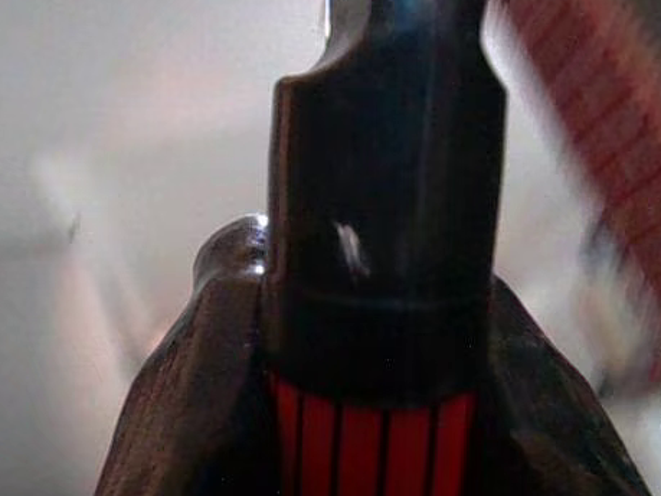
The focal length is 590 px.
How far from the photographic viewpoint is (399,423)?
5.8 centimetres

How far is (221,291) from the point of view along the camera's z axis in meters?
0.068

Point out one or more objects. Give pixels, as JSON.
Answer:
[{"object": "red-and-black handle", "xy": [388, 266]}]

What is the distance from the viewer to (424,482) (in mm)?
60

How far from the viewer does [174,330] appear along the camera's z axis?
0.066 meters

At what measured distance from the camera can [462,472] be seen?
0.061m

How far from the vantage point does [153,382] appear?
6.1cm

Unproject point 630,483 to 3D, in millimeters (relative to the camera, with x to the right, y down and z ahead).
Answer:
(29, 23, 58)

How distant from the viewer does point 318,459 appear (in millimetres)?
60

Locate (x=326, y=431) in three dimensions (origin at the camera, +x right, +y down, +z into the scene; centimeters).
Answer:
(-0.1, 1.8, 5.9)

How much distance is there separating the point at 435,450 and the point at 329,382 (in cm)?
1.3

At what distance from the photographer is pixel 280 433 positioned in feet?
0.200
